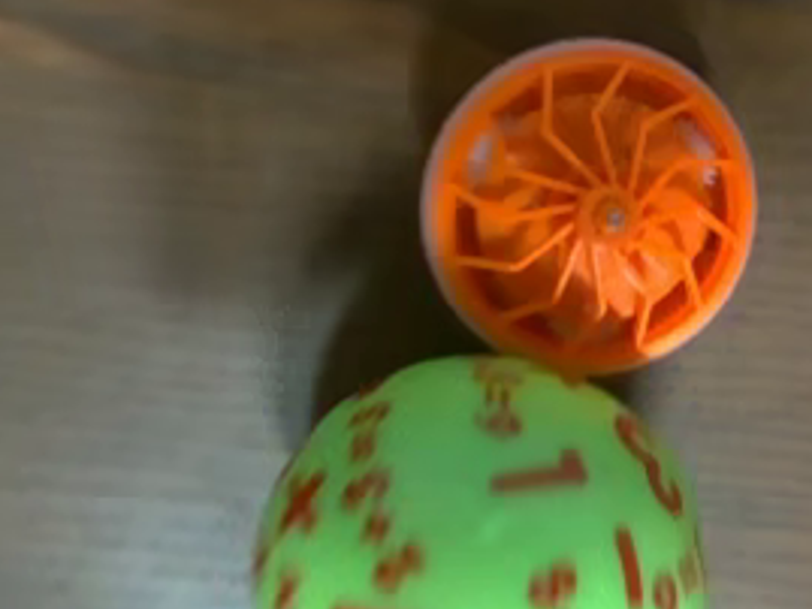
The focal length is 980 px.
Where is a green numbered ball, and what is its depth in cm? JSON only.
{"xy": [478, 553], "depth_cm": 11.7}
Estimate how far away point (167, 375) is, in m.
0.18
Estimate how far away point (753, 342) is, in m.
0.18
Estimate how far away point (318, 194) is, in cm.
17.2
